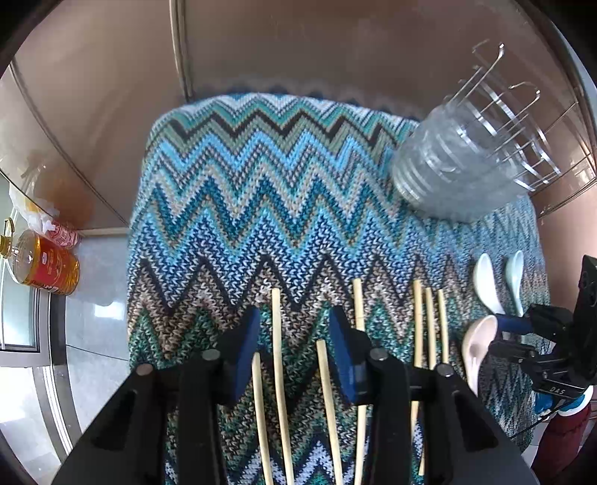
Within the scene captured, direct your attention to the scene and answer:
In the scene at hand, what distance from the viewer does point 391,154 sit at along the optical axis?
0.690ft

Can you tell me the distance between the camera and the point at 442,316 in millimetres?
163

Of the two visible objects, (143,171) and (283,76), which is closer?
(143,171)

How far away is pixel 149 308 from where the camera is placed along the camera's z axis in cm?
12.2

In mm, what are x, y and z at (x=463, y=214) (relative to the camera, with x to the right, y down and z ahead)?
(167, -37, 182)

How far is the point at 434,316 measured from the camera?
16.4 cm

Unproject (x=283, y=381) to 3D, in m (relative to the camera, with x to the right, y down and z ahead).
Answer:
(-0.008, 0.084, 0.131)

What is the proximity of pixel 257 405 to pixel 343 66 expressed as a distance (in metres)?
0.308

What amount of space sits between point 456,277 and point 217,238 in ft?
0.693

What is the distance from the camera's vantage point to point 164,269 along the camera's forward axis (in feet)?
0.428

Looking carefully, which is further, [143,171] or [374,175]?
[374,175]

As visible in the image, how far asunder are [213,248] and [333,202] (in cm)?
9.7

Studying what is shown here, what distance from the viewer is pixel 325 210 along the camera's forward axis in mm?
173

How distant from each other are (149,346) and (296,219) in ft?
0.445

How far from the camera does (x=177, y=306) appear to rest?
12.8 cm

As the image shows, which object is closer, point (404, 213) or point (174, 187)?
point (174, 187)

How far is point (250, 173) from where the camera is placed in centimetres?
17.1

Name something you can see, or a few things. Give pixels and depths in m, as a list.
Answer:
- chopsticks (278, 354): 0.135 m
- zigzag cloth (261, 179): 0.172 m
